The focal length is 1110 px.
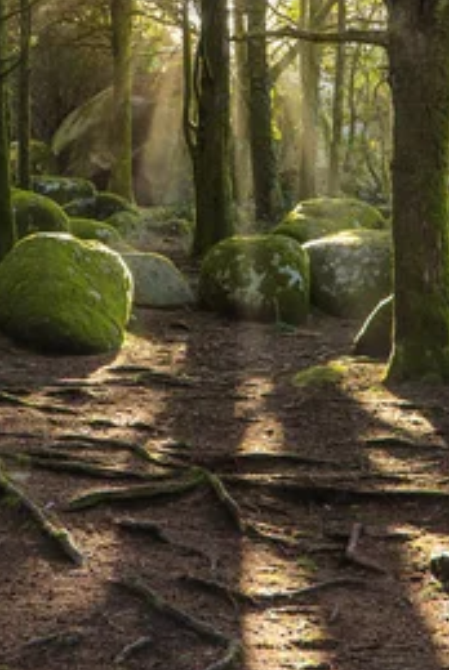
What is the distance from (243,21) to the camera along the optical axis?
19.5m

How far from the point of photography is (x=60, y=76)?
29.0 meters

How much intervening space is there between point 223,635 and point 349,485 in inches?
88.8

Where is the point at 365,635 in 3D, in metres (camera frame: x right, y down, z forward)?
(0.54, 1.14, 4.40)

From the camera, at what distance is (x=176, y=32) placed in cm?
2785

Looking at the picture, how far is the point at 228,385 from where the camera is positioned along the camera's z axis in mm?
9456

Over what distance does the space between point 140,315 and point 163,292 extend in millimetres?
806

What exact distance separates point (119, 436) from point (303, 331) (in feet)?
19.3

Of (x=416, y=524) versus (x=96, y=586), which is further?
(x=416, y=524)

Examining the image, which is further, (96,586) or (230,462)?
(230,462)

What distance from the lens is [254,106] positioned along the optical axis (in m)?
19.0

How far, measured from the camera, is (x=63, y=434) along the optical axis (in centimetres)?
715

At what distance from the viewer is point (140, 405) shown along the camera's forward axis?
8492 millimetres

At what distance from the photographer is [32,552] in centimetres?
508

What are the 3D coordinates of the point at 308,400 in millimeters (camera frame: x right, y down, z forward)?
(639, 489, 8546)

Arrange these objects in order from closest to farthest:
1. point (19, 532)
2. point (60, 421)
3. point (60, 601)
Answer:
point (60, 601) → point (19, 532) → point (60, 421)

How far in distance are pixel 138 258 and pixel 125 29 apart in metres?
9.63

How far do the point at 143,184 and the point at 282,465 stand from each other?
21.8m

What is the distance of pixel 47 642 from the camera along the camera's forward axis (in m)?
4.06

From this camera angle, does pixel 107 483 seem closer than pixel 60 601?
No

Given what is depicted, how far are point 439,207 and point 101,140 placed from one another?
62.7 feet

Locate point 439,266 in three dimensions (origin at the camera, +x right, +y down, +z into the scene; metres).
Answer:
(1.73, -0.55, 8.90)

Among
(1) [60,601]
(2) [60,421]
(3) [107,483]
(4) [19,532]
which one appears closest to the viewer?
(1) [60,601]
